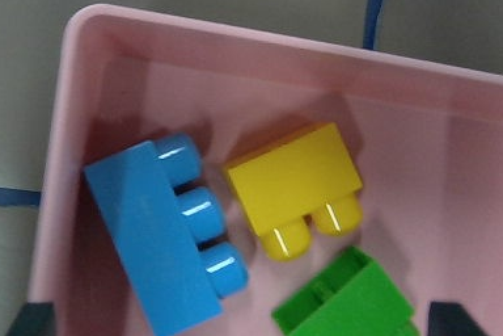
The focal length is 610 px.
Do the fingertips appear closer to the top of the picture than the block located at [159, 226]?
No

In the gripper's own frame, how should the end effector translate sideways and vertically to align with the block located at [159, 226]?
Left by 34 millimeters and down by 27 millimeters

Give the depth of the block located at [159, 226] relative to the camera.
308 millimeters

